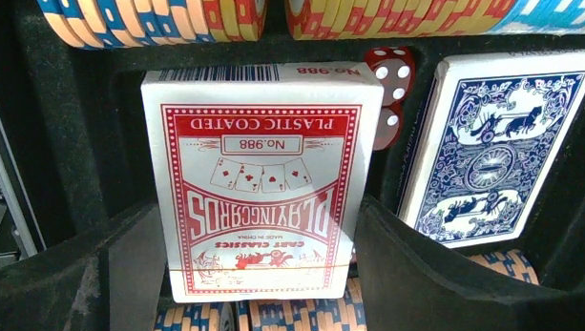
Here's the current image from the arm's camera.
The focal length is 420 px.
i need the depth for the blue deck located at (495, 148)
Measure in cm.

16.1

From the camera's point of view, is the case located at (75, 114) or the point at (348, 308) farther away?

point at (348, 308)

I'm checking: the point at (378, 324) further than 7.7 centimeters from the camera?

yes

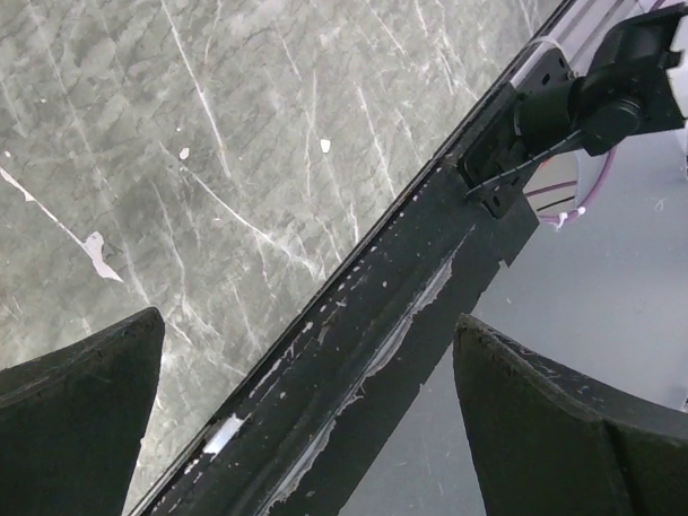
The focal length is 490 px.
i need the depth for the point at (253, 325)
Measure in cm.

33.3

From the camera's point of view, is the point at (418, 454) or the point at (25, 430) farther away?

point at (418, 454)

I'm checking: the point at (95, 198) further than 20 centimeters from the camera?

yes

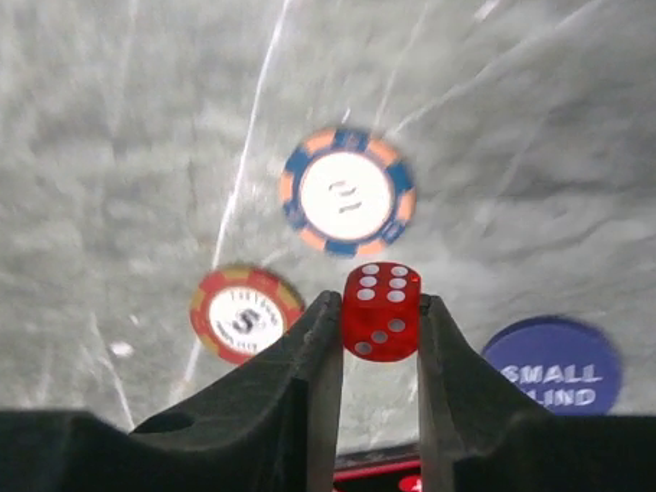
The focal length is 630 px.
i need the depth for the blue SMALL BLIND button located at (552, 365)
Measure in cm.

19.7

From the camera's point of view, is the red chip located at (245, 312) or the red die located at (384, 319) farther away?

red chip

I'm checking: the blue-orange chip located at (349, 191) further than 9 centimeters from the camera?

yes

